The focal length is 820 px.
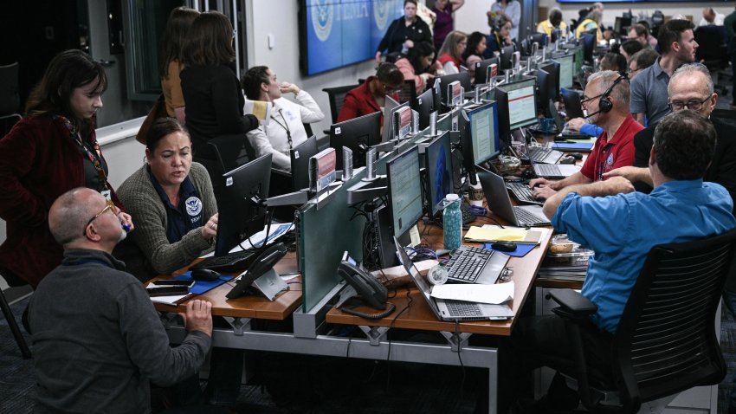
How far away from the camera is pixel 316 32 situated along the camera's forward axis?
8469 millimetres

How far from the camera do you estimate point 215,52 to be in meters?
4.55

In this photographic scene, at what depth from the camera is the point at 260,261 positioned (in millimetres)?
2691

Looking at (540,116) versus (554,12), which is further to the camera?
(554,12)

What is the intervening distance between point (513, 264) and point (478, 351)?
24.6 inches

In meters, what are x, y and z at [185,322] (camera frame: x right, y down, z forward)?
(-0.58, 0.37, 2.62)

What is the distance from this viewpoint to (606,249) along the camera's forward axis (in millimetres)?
2482

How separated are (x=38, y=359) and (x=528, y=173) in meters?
3.04

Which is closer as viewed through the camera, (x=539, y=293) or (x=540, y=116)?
(x=539, y=293)

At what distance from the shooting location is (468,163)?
13.1ft

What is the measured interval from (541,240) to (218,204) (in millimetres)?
1308

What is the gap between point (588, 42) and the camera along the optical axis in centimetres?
966

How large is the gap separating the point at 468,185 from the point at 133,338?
2.25m

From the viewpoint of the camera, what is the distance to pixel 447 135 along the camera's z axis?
3.47 m

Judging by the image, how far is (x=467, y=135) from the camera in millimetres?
3949

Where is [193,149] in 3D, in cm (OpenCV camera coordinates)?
(-101, -33, 477)

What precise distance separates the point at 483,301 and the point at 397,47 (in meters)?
7.13

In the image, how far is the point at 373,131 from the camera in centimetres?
398

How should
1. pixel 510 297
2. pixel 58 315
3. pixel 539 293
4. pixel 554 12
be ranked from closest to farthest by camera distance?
pixel 58 315 → pixel 510 297 → pixel 539 293 → pixel 554 12

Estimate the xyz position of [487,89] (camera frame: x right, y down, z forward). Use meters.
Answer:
(0.76, -0.75, 5.25)

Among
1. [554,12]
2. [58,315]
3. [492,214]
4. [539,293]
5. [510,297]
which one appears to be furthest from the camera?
[554,12]

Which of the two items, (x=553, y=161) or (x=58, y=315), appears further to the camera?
(x=553, y=161)

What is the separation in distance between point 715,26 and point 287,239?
11.0m
